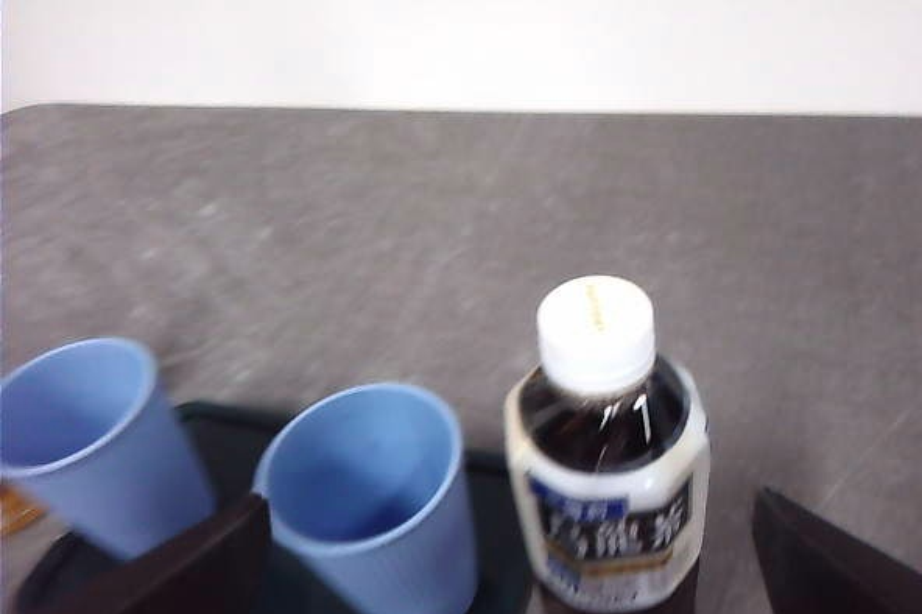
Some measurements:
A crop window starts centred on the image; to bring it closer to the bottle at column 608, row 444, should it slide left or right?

right

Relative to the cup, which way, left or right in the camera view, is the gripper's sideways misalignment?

right

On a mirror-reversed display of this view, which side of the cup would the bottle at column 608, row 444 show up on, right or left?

left

